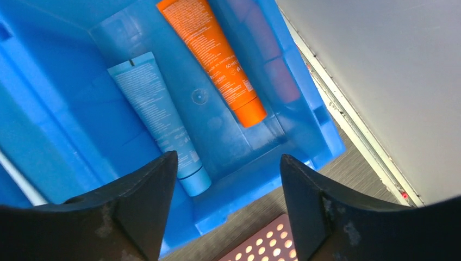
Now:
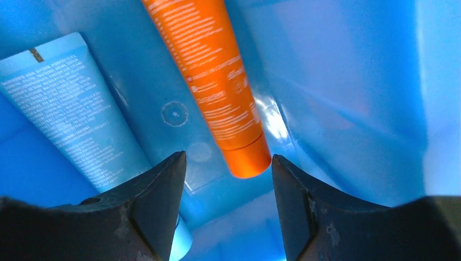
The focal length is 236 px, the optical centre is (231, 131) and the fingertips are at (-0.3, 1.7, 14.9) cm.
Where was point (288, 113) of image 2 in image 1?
[267, 88]
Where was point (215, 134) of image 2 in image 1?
[226, 101]
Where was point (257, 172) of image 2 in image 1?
[258, 120]
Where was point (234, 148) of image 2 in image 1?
[239, 107]
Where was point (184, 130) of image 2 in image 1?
[205, 106]
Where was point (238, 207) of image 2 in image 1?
[244, 165]
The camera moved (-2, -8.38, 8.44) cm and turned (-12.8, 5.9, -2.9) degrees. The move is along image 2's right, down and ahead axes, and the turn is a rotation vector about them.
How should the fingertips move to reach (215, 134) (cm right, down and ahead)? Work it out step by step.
In image 1: (226, 101)
Lens distortion: small
Corrected for the turn = (226, 101) rotated by (12.8, -5.9, 2.9) degrees = (204, 44)
Disparity in y = 44 - 134 = -90 px
Pixels from centre = 44 - 131 = -87 px
Depth = (focal length * move down - pixels from centre * move ahead) / disparity = (236 * (-8.38) - (-87) * 8.44) / (-90) = (-1977.68 - (-734.28)) / (-90) = -1243.4 / (-90) = 13.8 cm
Right of the camera = (x - centre x) * depth / focal length = (215 - 231) * 13.8 / 236 = -0.9 cm
Down from the camera = (y - centre y) * depth / focal length = (134 - 131) * 13.8 / 236 = 0.2 cm
Offset = (right, down, depth) - fingertips = (-0.9, 0.2, 13.8) - (-0.3, 1.7, 14.9) = (-0.6, -1.5, -1.1) cm
Would the fingertips close on that exact spot? maybe
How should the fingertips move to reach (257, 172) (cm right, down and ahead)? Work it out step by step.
In image 1: (258, 120)
Lens distortion: small
Corrected for the turn = (258, 120) rotated by (12.8, -5.9, 2.9) degrees = (236, 67)
Disparity in y = 67 - 172 = -105 px
Pixels from centre = 67 - 131 = -64 px
Depth = (focal length * move down - pixels from centre * move ahead) / disparity = (236 * (-8.38) - (-64) * 8.44) / (-105) = (-1977.68 - (-540.16)) / (-105) = -1437.52 / (-105) = 13.7 cm
Right of the camera = (x - centre x) * depth / focal length = (257 - 231) * 13.7 / 236 = 1.5 cm
Down from the camera = (y - centre y) * depth / focal length = (172 - 131) * 13.7 / 236 = 2.4 cm
Offset = (right, down, depth) - fingertips = (1.5, 2.4, 13.7) - (-0.3, 1.7, 14.9) = (1.8, 0.7, -1.2) cm
Would the fingertips close on that exact spot? yes
